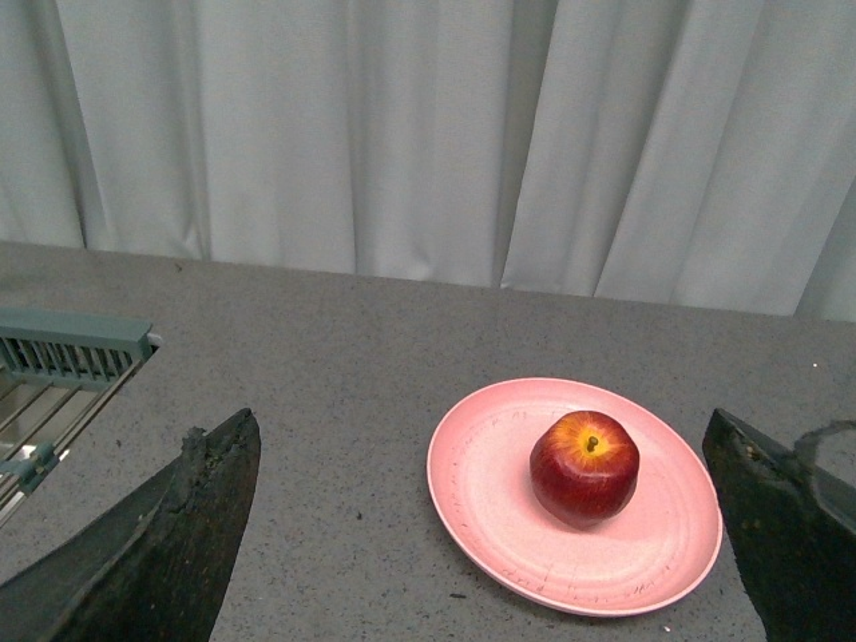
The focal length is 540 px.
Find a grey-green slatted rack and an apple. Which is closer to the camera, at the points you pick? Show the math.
Grey-green slatted rack: pixel (68, 351), depth ~ 62.1 cm
Apple: pixel (586, 468), depth ~ 37.4 cm
Depths: 37.4 < 62.1
Answer: apple
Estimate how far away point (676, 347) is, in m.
0.637
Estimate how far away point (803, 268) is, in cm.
67.6
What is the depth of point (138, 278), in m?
0.713
